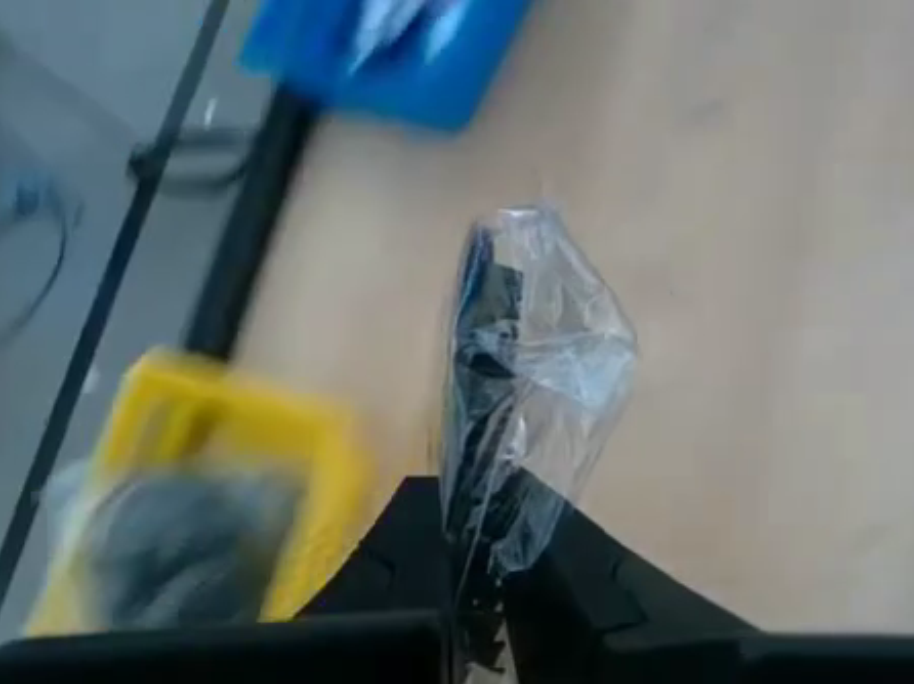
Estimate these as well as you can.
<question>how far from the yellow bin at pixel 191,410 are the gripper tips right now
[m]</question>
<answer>0.227 m</answer>
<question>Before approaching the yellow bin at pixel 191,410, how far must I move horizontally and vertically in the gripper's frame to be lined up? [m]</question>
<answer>0.113 m left, then 0.064 m down</answer>
